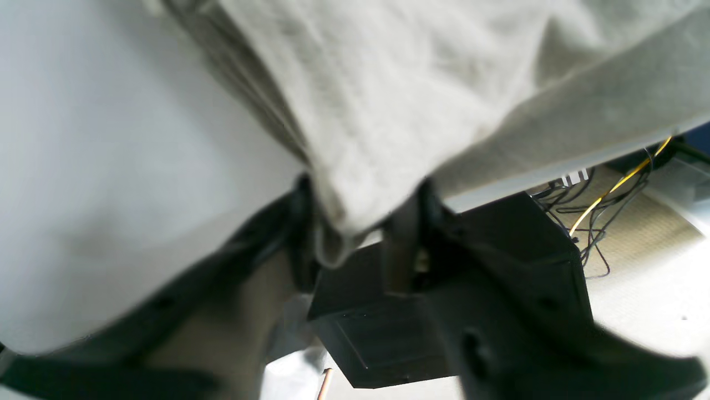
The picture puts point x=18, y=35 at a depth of 10 cm.
